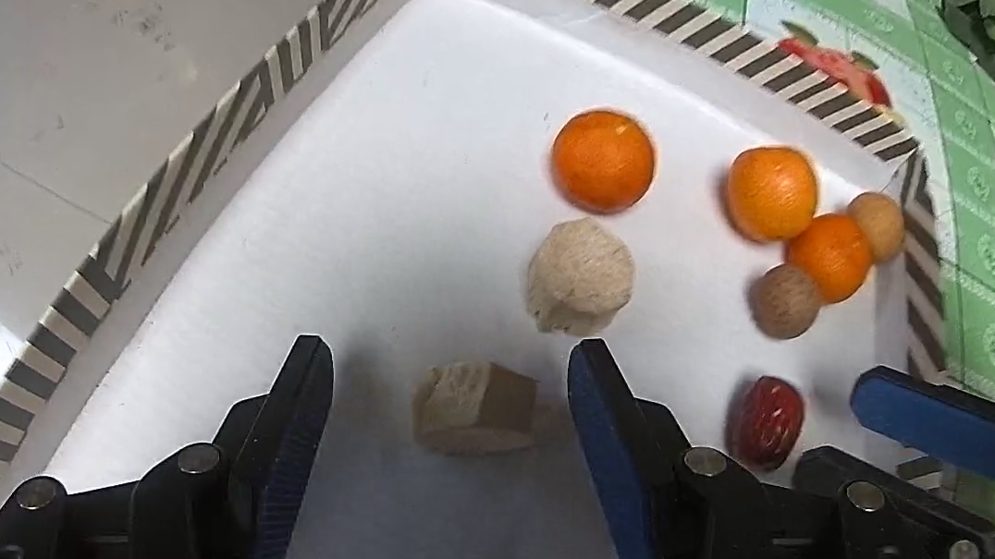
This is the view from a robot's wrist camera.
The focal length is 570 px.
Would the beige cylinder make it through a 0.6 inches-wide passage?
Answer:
No
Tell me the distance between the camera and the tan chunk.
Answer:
About 4.5 inches
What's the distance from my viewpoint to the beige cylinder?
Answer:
About 5.7 inches
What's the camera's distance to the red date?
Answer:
About 5.1 inches
